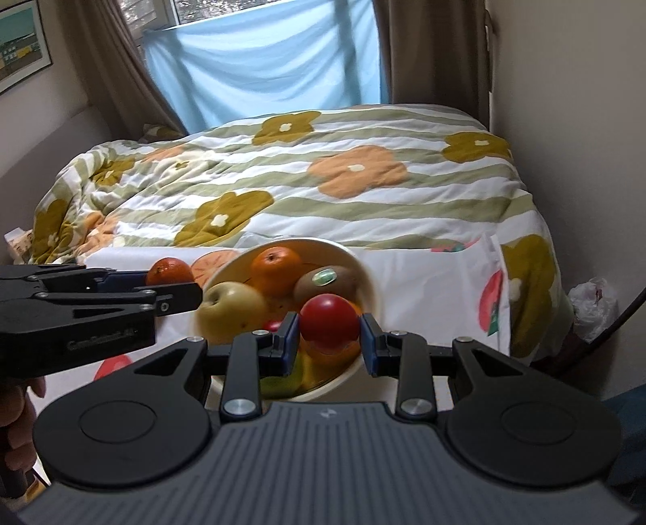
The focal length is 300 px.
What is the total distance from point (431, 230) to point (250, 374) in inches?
23.68

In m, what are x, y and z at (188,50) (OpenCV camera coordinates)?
(-0.764, -1.095, 1.273)

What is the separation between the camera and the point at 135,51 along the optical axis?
1173mm

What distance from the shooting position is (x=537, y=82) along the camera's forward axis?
68.7 cm

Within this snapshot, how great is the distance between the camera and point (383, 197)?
0.744 meters

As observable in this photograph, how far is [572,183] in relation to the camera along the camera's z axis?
2.054 ft

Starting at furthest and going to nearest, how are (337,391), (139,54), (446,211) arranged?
(139,54) → (446,211) → (337,391)

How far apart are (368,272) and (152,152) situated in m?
1.386

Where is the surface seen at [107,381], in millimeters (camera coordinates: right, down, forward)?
(-55, 33, 55)

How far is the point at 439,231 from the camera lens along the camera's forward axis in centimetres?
61.2

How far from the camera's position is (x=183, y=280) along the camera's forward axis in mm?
179

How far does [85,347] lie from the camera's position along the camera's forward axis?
82 mm

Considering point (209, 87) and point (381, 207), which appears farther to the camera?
point (209, 87)

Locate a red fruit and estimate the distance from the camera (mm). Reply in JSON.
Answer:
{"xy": [330, 323], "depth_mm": 128}

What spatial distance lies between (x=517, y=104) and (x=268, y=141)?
3.233ft

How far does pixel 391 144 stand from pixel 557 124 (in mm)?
557

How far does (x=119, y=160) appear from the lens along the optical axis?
1222 millimetres

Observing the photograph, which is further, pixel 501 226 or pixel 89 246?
pixel 89 246
